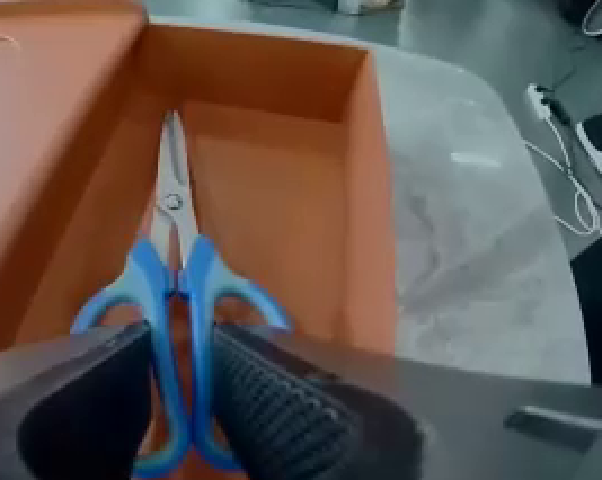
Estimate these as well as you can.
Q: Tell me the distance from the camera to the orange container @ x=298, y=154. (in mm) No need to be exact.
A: 179 mm
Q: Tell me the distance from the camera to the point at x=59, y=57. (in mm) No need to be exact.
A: 115 mm
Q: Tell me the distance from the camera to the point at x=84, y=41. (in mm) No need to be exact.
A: 122 mm
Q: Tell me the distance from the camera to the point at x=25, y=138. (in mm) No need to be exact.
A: 94 mm
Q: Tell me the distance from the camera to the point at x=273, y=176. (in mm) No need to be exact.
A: 171 mm
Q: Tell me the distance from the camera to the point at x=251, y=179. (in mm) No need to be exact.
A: 168 mm
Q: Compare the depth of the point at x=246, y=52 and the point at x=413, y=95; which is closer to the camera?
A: The point at x=246, y=52
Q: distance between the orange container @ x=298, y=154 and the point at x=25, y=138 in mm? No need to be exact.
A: 132 mm
